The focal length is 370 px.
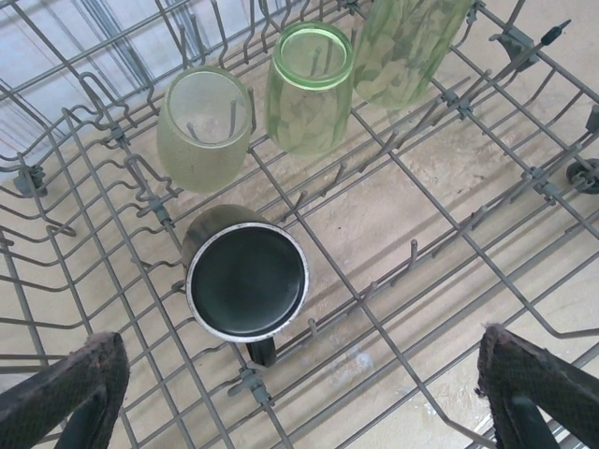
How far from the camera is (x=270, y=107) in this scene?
0.314 meters

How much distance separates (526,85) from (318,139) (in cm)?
26.4

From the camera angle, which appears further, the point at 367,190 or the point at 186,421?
the point at 367,190

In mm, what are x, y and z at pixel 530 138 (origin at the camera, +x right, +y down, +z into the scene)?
(244, -87, 376)

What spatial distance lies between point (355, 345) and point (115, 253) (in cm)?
25.9

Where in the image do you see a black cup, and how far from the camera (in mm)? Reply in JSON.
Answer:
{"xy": [247, 281], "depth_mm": 235}

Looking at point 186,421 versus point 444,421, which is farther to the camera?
point 186,421

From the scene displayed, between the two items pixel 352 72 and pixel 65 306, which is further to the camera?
pixel 65 306

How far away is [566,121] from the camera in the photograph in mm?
383

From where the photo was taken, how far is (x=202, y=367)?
0.329m

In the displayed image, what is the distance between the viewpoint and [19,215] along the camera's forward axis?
15.62 inches

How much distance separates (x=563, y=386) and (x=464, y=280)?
0.952ft

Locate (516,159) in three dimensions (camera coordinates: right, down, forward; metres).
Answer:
(0.204, -0.058, 0.335)

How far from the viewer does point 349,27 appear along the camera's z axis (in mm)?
456

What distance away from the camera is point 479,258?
0.340m

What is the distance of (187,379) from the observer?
0.326 metres

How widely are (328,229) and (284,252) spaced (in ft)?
0.444

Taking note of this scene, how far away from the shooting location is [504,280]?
11.84 inches
